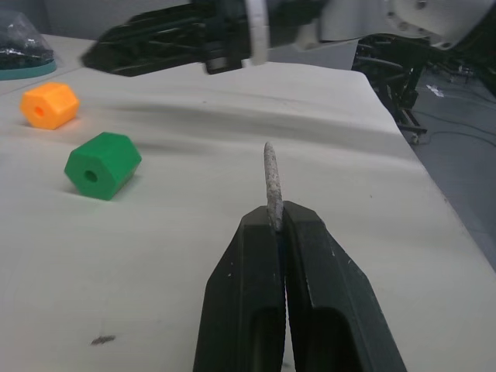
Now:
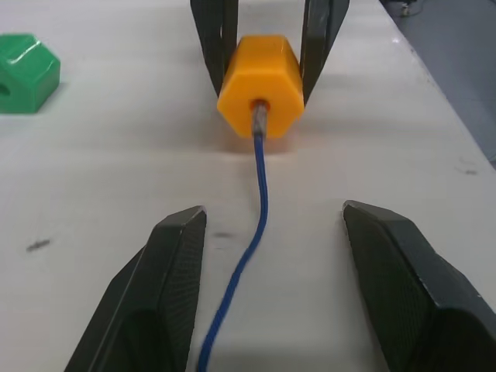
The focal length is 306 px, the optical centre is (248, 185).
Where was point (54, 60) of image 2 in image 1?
[137, 156]
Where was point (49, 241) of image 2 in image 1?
[114, 338]
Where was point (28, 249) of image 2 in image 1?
[93, 343]
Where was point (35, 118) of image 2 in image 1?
[111, 203]
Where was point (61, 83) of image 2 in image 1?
[135, 176]
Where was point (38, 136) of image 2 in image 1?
[110, 221]
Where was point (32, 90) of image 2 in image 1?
[116, 180]
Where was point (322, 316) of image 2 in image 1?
out of view
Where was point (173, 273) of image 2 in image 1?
on the gripper
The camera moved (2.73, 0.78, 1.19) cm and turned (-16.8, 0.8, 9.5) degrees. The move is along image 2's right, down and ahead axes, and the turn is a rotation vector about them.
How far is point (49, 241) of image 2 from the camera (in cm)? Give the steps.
In image 1: (114, 338)
Lens distortion: small
Corrected for the turn = (114, 338) rotated by (16.8, -0.8, -9.5) degrees = (140, 256)
Disparity in x = 140 − 49 = 91 px
Pixels from centre = 140 − 248 = -108 px
Depth = (focal length × move right − pixels from centre × move ahead) / disparity = (306 × 2.73 − (-108) × 1.19) / 91 = (835.38 − (-128.52)) / 91 = 963.9 / 91 = 10.6 cm
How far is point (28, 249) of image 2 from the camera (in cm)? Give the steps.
In image 1: (93, 343)
Lens distortion: small
Corrected for the turn = (93, 343) rotated by (16.8, -0.8, -9.5) degrees = (123, 263)
Disparity in x = 123 − 28 = 95 px
Pixels from centre = 123 − 248 = -125 px
Depth = (focal length × move right − pixels from centre × move ahead) / disparity = (306 × 2.73 − (-125) × 1.19) / 95 = (835.38 − (-148.75)) / 95 = 984.13 / 95 = 10.4 cm
